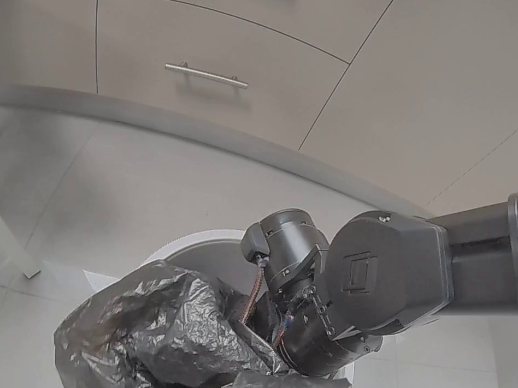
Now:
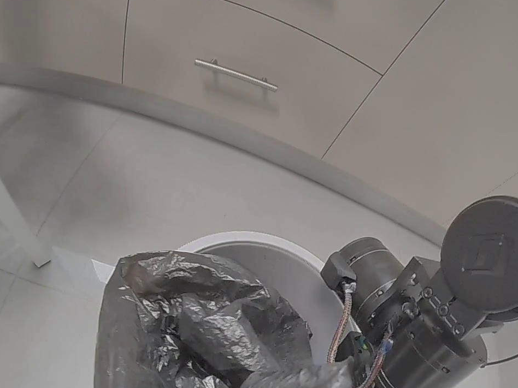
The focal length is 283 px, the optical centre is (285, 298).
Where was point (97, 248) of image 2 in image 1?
[84, 256]
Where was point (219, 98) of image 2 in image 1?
[193, 100]
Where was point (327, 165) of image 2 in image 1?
[304, 157]
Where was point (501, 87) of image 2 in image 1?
[468, 66]
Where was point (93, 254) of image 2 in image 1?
[80, 263]
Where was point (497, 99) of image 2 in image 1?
[466, 78]
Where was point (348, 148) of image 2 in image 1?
[323, 138]
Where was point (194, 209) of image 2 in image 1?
[176, 210]
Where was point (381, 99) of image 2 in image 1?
[350, 87]
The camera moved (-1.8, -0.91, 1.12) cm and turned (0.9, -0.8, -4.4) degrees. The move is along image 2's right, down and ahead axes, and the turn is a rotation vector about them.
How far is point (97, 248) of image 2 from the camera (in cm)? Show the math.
Same point in image 1: (84, 256)
Lens distortion: too large to triangulate
Estimated depth: about 43.1 cm
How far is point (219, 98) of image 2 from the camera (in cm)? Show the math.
Same point in image 1: (193, 100)
Lens distortion: too large to triangulate
Estimated depth: about 47.9 cm
